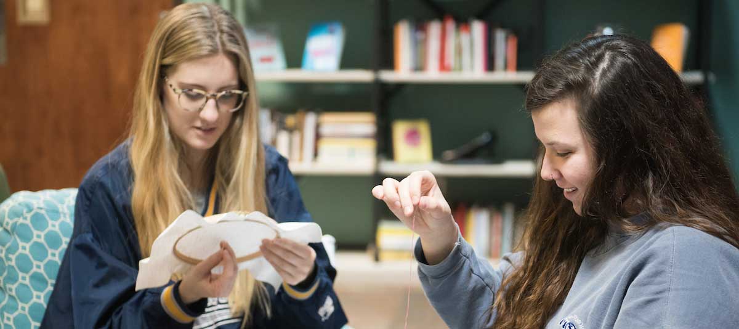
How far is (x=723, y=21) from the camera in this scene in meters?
3.68

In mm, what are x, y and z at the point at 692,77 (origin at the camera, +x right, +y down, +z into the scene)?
(1704, -460, 3727)

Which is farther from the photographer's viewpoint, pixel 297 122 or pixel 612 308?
pixel 297 122

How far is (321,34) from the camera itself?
3.90 meters

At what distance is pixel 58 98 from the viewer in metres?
3.93

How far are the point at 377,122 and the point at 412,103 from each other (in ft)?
1.26

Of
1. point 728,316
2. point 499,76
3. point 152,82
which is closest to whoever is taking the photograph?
point 728,316

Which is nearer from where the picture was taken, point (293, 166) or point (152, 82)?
point (152, 82)

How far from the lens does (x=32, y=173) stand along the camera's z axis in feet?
13.1

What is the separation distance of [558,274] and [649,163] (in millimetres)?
286

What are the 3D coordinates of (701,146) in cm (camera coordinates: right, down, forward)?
(50, -3, 106)

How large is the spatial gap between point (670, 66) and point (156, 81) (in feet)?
3.58

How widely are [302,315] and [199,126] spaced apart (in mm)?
497

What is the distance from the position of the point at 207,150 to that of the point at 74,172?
257 cm

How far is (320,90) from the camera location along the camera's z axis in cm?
419

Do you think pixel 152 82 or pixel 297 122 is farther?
pixel 297 122

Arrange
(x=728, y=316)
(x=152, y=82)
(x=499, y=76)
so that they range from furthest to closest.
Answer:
(x=499, y=76), (x=152, y=82), (x=728, y=316)

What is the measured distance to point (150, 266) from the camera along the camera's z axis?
1.34 m

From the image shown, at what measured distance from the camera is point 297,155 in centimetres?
393

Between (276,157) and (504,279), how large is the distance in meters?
0.72

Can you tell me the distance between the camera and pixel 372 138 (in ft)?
12.7

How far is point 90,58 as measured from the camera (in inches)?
153

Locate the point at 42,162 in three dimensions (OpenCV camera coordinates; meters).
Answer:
(-1.84, -0.01, 3.98)
